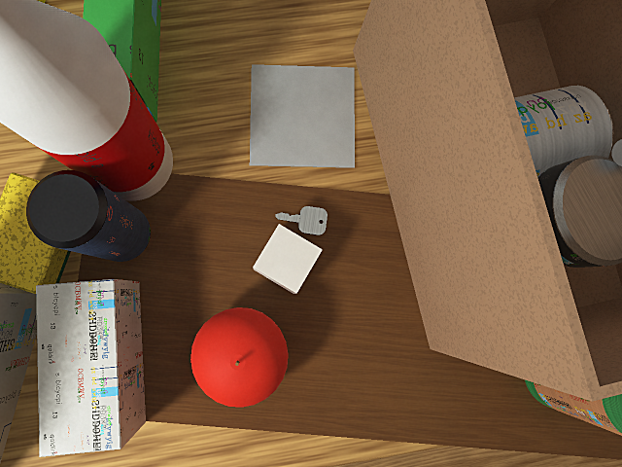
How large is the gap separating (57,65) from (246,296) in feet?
0.859

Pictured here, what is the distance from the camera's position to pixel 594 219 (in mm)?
371

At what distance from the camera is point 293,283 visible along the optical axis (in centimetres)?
40.4

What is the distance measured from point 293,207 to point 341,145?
3.07 inches

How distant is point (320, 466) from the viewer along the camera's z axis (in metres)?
0.431

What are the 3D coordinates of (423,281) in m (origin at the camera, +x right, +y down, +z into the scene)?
(0.098, 0.042, 0.430)

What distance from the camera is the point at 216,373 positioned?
361 millimetres

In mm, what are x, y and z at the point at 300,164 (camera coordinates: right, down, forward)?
(-10, -66, 462)

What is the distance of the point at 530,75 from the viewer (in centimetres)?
49.5

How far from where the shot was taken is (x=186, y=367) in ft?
1.403

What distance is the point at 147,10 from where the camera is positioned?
413 millimetres

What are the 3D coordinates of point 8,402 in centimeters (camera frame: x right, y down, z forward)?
(-25.8, 14.4, 39.2)

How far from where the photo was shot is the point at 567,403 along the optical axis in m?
0.401

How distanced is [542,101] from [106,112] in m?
0.342

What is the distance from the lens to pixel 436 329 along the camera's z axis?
0.423 m

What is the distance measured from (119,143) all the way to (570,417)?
0.457 meters
